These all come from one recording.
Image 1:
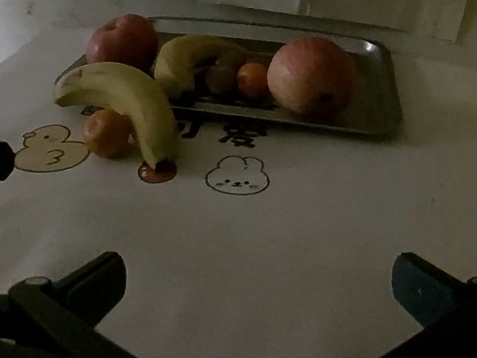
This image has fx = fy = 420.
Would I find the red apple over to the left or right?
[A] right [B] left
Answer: [A] right
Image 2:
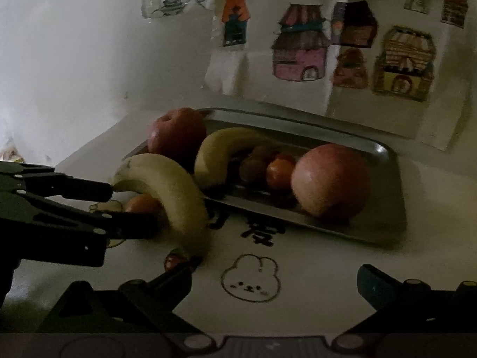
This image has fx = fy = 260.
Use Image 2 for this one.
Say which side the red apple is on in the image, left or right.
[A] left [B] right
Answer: [B] right
